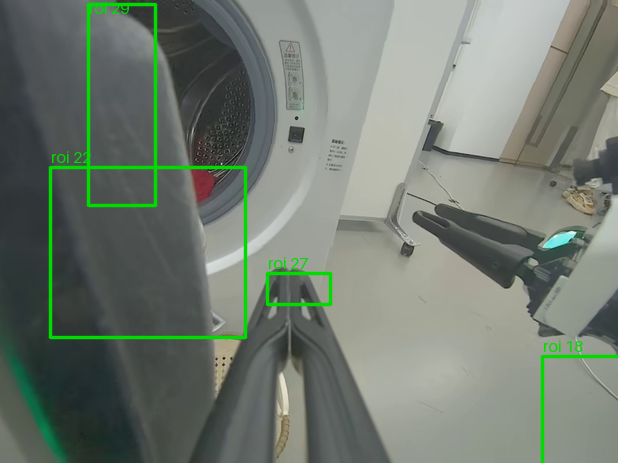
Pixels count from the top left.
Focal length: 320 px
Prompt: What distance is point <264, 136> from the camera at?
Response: ~40.3 centimetres

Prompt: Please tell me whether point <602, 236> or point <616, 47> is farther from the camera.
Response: Point <616, 47>

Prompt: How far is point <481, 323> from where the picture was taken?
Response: ~90.0 centimetres

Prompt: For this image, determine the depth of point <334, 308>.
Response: ~81.8 centimetres

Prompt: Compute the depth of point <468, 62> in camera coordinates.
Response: ~296.3 centimetres

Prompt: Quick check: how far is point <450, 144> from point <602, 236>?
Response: ~345.8 centimetres

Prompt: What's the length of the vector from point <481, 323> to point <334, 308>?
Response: ~42.7 centimetres

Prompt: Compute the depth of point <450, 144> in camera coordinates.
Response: ~324.0 centimetres

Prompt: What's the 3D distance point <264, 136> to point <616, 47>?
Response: ~424.8 centimetres

